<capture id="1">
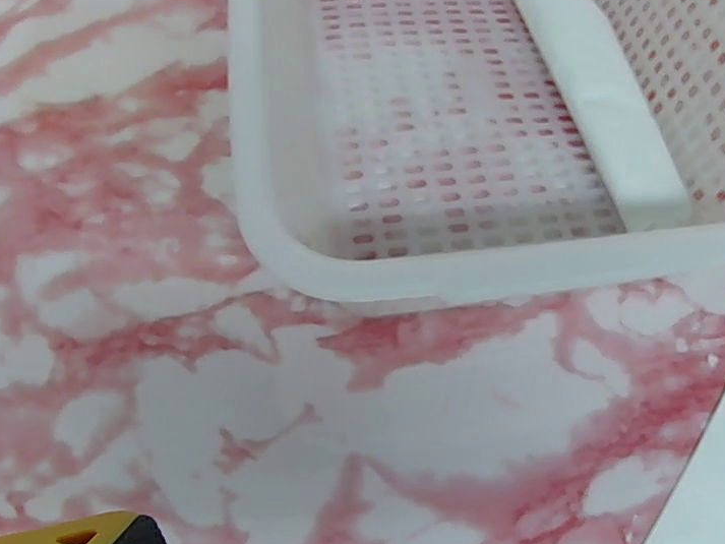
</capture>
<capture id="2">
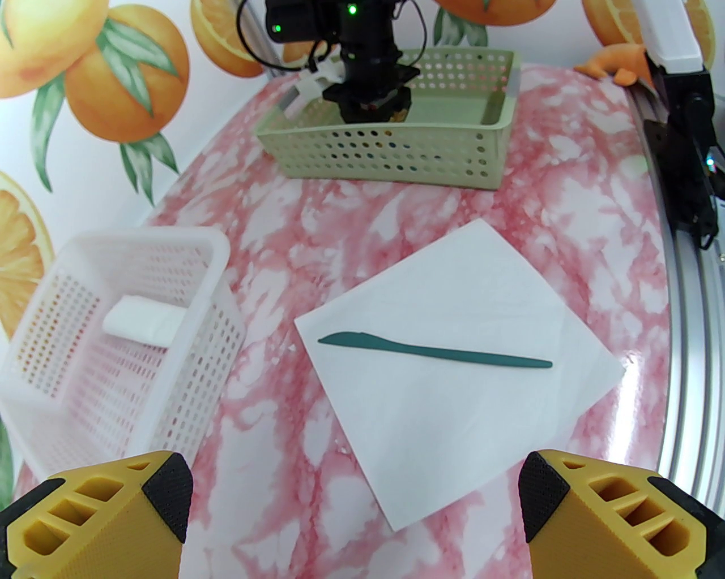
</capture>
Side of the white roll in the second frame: left.
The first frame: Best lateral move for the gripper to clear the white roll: left.
